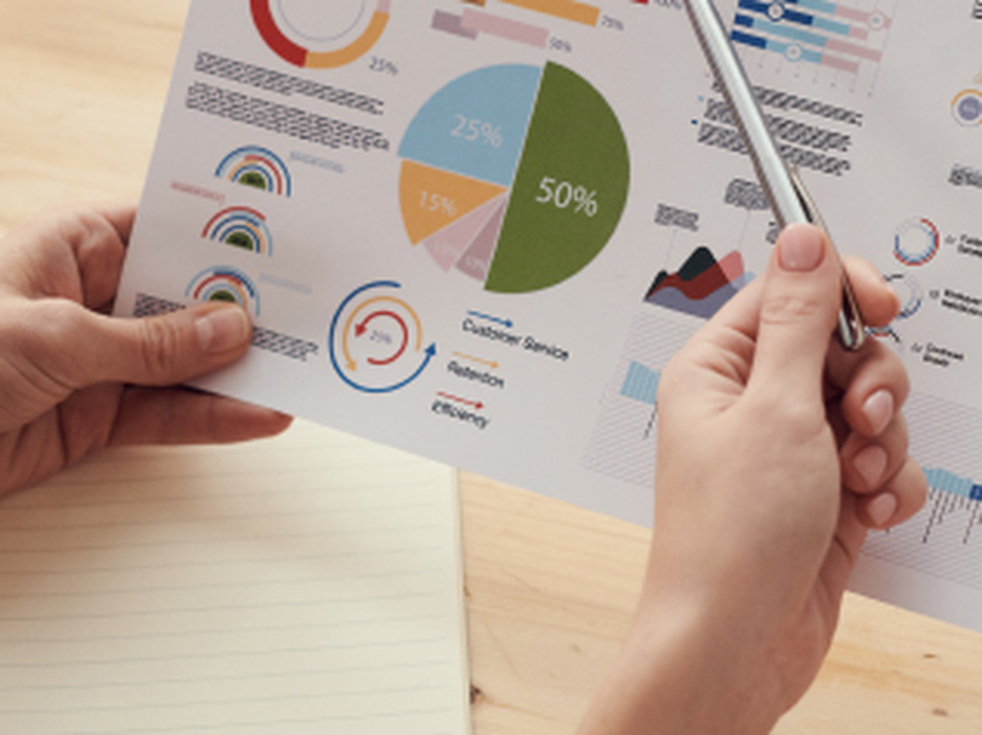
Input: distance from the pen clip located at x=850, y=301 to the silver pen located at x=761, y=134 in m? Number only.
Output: 0.05
